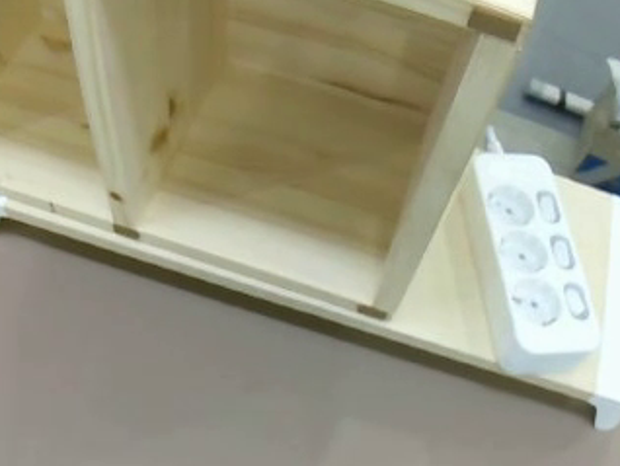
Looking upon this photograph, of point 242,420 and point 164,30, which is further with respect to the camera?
point 242,420

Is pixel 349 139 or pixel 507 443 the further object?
pixel 349 139

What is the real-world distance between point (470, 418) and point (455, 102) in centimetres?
29.9

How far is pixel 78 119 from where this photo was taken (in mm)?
559

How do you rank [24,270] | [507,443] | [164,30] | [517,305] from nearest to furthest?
1. [164,30]
2. [517,305]
3. [507,443]
4. [24,270]

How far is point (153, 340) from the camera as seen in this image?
0.535 m

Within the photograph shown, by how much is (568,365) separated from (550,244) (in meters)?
0.093

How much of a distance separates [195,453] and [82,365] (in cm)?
11.2

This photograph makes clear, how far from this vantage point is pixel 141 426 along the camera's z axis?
498 mm

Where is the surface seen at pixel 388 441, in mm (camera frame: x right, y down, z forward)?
(58, 155, 511)

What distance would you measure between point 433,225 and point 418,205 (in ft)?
0.063

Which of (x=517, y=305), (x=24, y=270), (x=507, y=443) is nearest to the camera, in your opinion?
(x=517, y=305)

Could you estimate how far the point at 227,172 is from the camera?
541 millimetres

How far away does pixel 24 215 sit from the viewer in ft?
1.756

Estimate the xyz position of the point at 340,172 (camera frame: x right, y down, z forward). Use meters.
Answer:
(0.023, -0.047, 0.550)

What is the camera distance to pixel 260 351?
0.539m

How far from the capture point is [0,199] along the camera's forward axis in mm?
532

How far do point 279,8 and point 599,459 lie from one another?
0.440 metres

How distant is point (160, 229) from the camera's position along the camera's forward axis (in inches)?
20.07

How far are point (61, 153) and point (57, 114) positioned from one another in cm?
4.2

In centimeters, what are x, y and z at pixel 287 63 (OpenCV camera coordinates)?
(-2.0, -14.2, 58.0)

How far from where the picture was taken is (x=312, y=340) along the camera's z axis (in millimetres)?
548
